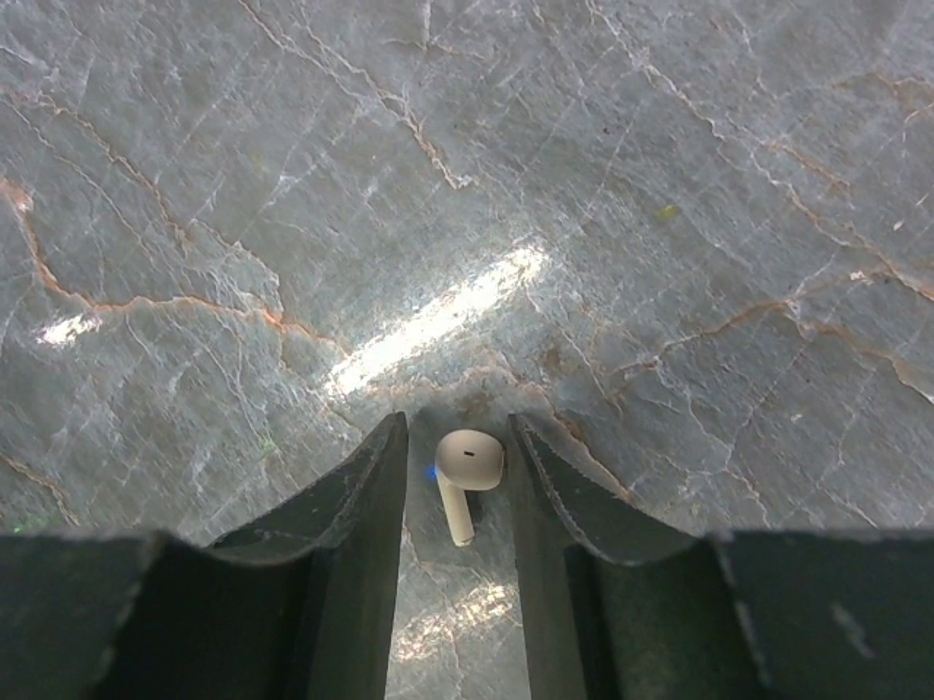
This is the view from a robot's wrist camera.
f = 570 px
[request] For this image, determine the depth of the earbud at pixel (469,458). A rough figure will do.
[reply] approx. 15 cm
